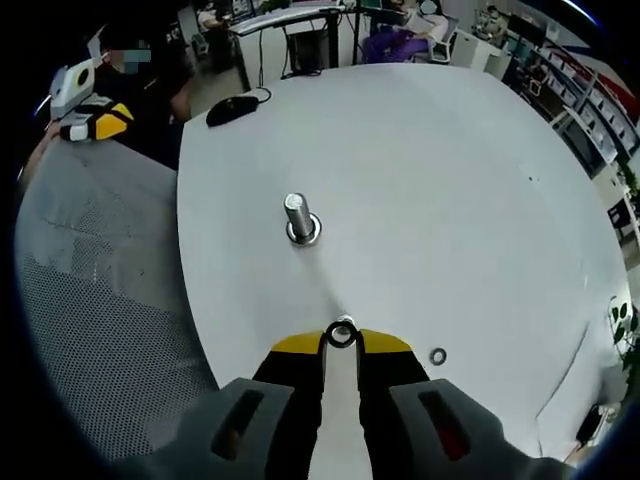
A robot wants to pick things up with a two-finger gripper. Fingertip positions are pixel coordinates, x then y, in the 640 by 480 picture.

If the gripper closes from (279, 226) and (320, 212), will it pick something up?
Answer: Yes

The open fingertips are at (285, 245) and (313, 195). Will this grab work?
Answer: Yes

